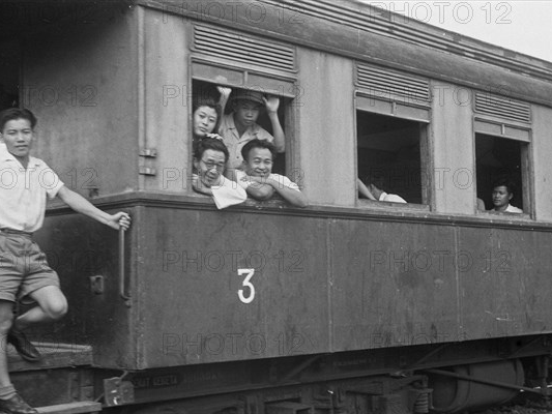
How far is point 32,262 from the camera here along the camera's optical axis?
4.56 metres

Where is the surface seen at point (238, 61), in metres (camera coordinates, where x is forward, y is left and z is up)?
(5.22, 0.23, 0.90)

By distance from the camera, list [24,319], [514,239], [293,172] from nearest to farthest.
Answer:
[24,319] → [293,172] → [514,239]

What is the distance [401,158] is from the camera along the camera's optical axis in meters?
7.02

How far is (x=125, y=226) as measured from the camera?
15.3 feet

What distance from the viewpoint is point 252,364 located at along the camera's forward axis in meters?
5.60

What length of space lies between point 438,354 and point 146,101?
345cm

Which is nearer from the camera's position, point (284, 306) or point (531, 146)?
point (284, 306)

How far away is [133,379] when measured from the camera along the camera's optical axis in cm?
502

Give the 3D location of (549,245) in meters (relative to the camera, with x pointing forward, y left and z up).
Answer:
(7.43, -2.39, -0.34)

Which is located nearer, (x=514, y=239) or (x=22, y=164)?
(x=22, y=164)

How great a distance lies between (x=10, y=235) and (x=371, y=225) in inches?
98.2

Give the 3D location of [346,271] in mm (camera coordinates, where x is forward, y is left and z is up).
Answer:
(5714, -475, -437)

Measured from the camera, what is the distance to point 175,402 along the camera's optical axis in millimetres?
5238

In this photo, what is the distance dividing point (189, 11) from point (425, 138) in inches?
90.1

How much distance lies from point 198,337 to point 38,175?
51.0 inches

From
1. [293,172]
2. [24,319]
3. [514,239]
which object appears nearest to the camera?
[24,319]

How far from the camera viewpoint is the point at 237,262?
5.12m

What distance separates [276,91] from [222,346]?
1650 millimetres

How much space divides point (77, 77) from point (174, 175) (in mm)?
909

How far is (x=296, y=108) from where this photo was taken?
555 cm

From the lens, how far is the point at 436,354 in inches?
270

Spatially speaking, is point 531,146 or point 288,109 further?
point 531,146
